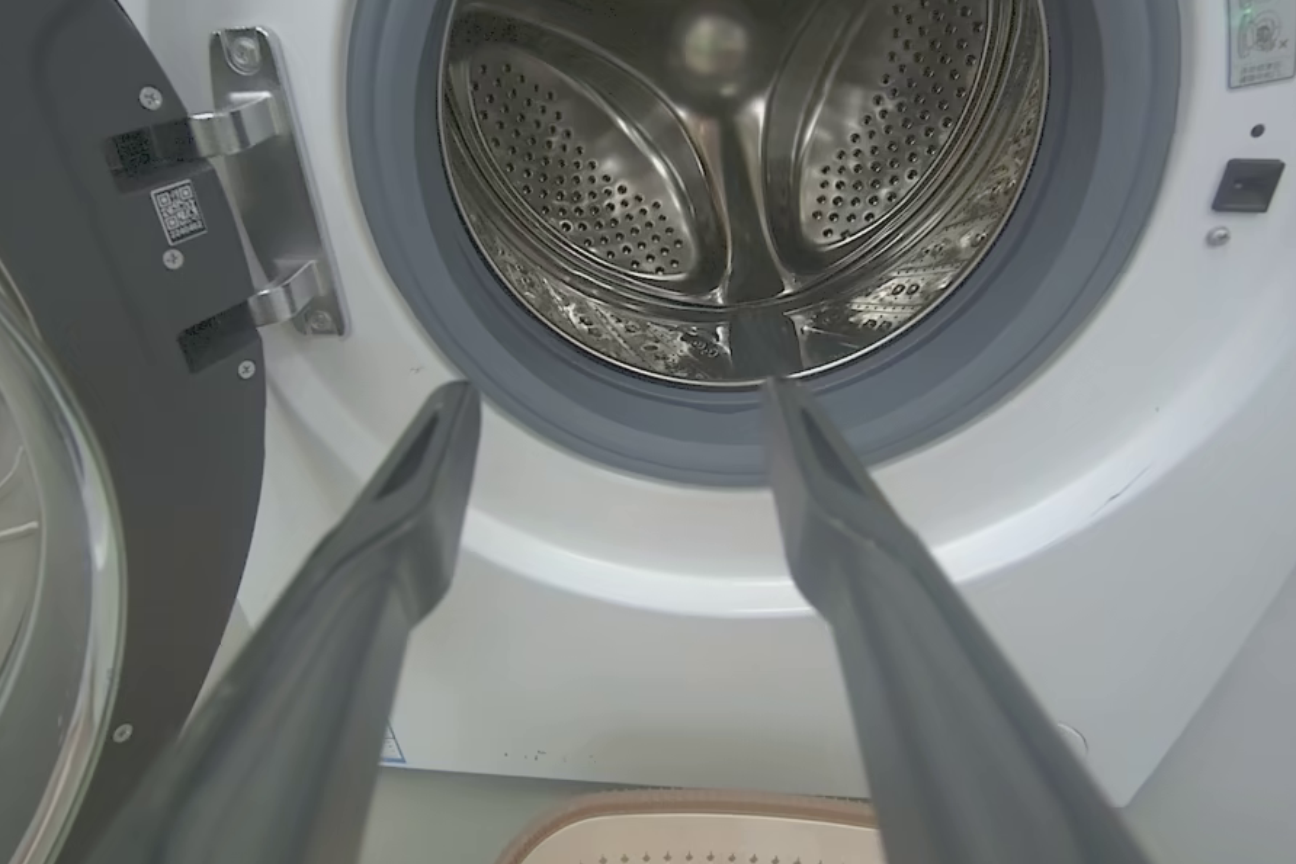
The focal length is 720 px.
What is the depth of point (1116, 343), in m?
0.328
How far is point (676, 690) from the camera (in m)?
0.460
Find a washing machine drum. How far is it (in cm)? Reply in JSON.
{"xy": [764, 172], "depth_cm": 66.8}
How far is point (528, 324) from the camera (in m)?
0.414
